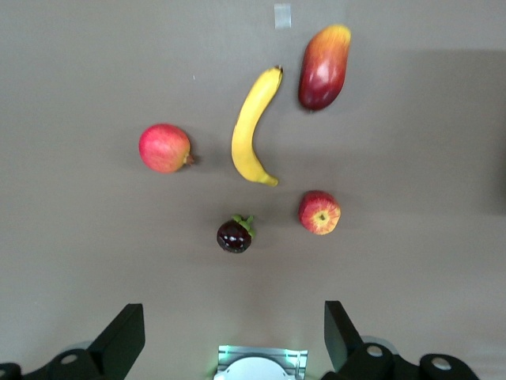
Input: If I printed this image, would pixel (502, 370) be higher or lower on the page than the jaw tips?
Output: lower
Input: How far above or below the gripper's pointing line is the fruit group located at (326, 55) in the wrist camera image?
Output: 229 millimeters up
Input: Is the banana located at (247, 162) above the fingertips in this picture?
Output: yes
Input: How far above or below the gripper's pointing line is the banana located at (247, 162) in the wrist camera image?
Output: 82 millimeters up
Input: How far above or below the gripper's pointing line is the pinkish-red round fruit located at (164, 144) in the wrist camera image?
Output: 109 millimeters up
